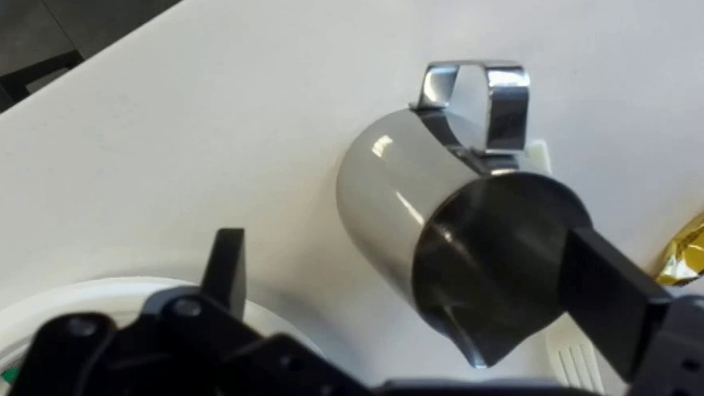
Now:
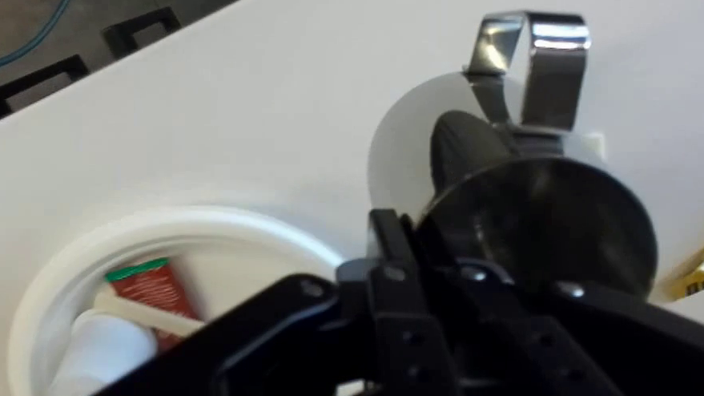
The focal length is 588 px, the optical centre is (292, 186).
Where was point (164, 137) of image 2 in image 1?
[54, 202]
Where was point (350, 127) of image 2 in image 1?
[268, 165]
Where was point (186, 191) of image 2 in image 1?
[89, 261]
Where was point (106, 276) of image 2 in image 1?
[3, 376]
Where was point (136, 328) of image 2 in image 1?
out of view
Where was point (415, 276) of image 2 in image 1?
on the gripper
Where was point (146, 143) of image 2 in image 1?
[34, 211]
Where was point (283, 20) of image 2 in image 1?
[175, 54]
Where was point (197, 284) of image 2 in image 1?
hidden
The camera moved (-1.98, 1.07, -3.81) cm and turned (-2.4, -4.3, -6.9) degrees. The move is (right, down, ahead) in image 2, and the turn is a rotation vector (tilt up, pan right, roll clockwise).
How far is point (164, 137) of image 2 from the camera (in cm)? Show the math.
Match in image 1: (54, 202)
Lens distortion: small
With the camera's turn undone = (54, 202) rotated by (2.4, 4.3, 6.9) degrees = (105, 152)
Parallax in x = 105 - 164 = -59 px
Pixels from centre = 105 - 292 = -187 px
Depth = (focal length * move right - pixels from centre * move ahead) / parallax = (588 * (-1.98) - (-187) * (-3.81)) / (-59) = (-1164.24 - 712.47) / (-59) = -1876.71 / (-59) = 31.8 cm
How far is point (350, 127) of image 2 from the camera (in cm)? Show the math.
Match in image 1: (268, 165)
Lens distortion: small
With the camera's turn undone = (268, 165) rotated by (2.4, 4.3, 6.9) degrees = (316, 140)
Parallax in x = 316 - 350 = -34 px
Pixels from centre = 316 - 292 = 24 px
Depth = (focal length * move right - pixels from centre * move ahead) / parallax = (588 * (-1.98) - 24 * (-3.81)) / (-34) = (-1164.24 - (-91.44)) / (-34) = -1072.8 / (-34) = 31.6 cm
